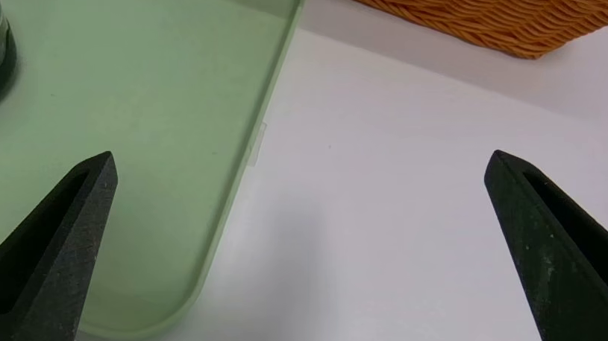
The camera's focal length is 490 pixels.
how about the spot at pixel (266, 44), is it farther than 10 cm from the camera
yes
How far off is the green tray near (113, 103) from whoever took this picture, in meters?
0.260
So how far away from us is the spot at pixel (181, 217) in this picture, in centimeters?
23.6
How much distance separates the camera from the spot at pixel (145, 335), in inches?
7.9
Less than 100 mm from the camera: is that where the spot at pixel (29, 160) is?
no
